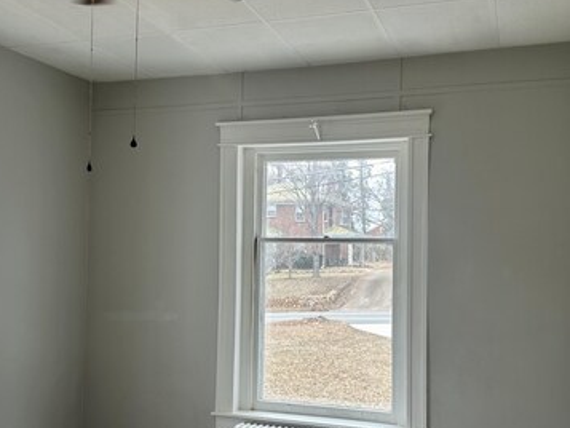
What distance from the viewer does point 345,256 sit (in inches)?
177

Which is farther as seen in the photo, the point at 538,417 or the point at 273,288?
the point at 273,288

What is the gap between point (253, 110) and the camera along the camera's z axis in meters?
4.64

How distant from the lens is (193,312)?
4671 mm

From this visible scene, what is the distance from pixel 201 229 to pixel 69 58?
137 centimetres

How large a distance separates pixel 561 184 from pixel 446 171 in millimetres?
636

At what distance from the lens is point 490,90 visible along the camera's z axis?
4135mm

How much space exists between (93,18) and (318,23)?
118cm

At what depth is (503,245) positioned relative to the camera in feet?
13.3

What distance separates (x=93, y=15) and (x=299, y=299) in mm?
2140

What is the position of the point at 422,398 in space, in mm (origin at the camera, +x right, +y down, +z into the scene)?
(810, 1090, 4131)

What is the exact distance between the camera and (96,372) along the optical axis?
4.86 meters

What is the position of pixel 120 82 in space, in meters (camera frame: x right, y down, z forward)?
(-1.16, -0.93, 4.94)

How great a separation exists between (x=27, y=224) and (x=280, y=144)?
1.67m

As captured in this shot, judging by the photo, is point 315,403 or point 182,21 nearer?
point 182,21

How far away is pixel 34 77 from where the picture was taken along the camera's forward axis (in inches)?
174

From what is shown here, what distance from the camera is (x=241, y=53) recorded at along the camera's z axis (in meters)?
4.28

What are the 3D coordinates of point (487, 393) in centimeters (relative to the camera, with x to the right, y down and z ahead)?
(116, 103, 403)

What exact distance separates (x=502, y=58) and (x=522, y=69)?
14cm

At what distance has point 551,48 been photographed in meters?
4.04
